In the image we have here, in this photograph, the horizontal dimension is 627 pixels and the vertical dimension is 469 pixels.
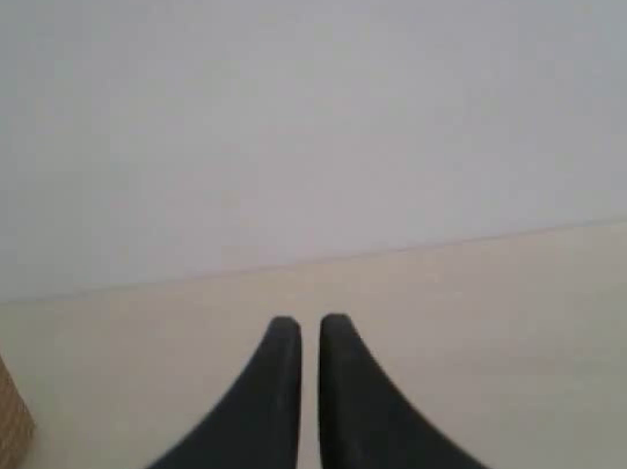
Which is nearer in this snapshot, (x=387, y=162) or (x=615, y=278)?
(x=615, y=278)

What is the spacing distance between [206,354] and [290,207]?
20.6 cm

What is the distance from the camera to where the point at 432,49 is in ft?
1.953

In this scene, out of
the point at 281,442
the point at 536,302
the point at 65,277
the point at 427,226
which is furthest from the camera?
the point at 65,277

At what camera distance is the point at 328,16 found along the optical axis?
593mm

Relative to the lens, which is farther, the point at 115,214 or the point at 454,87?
the point at 115,214

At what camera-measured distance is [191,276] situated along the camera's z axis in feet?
2.487

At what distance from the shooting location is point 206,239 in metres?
0.731

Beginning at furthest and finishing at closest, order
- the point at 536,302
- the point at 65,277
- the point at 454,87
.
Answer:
the point at 65,277 > the point at 454,87 > the point at 536,302

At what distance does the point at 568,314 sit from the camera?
1.705ft

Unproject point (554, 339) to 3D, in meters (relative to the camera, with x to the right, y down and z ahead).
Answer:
(0.204, 0.089, 0.492)

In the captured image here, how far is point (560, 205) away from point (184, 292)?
0.465 meters

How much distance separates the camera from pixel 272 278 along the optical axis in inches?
28.32

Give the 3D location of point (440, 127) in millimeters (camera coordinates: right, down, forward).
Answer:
(142, -119, 632)

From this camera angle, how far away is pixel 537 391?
44.0cm

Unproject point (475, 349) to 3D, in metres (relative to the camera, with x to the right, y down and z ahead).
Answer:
(0.140, 0.099, 0.502)

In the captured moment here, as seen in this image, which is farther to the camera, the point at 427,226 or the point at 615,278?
the point at 427,226

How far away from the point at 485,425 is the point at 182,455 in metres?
0.392

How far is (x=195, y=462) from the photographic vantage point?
0.229 feet

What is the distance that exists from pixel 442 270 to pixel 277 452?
0.589m

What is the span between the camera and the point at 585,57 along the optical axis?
1.907ft

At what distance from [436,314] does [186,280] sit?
35.2 centimetres

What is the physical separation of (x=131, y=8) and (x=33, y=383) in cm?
41.3
